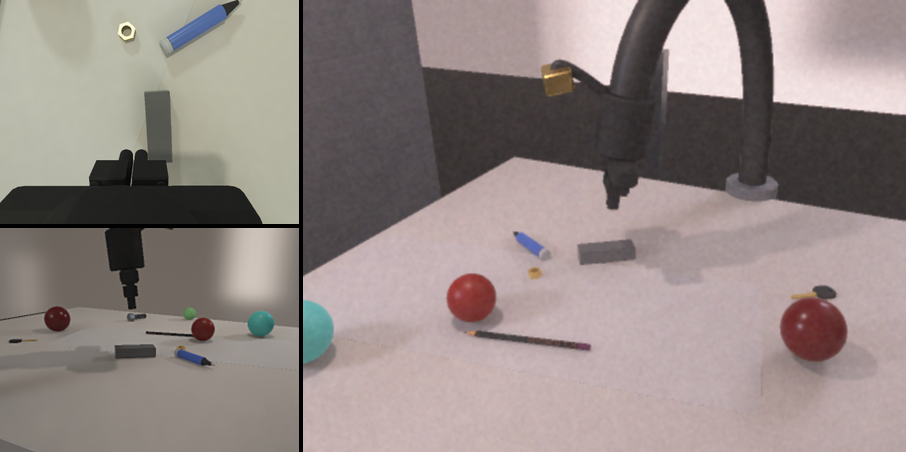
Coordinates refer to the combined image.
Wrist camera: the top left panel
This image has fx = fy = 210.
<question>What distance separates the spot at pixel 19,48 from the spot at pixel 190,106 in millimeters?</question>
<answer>197</answer>
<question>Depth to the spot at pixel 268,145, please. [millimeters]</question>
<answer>257</answer>
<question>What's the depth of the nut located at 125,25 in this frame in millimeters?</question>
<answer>223</answer>
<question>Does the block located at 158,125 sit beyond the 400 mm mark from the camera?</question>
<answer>No</answer>
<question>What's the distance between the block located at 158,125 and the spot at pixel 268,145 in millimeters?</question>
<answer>139</answer>
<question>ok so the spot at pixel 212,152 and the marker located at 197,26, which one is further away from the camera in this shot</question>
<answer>spot at pixel 212,152</answer>
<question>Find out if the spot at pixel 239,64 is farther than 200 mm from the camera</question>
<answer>Yes</answer>
